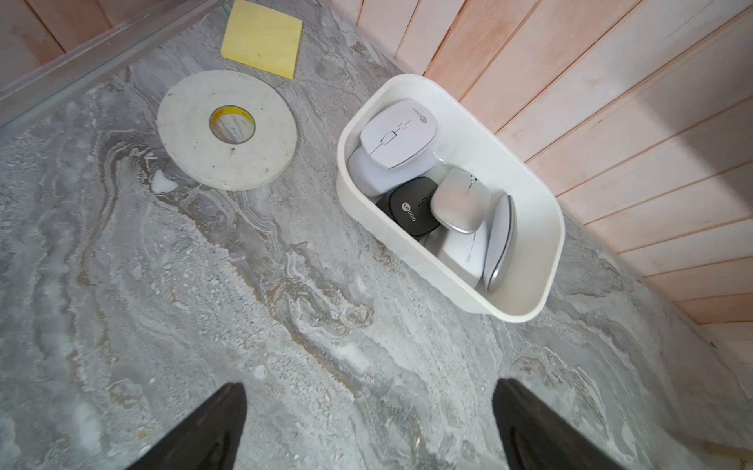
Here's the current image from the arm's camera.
The gripper tips — how far from the white storage box at (466, 145)? Answer in a sentence.
=> That's about 290 mm.
How far across, left or right, is the white mouse at (398, 134) from the jaws? Tell me briefly.
=> Should be 30 mm to the right.
Measure how far the white tape roll at (208, 106) is from the gripper's fingertips. Answer in a sentence.
=> That's about 283 mm.
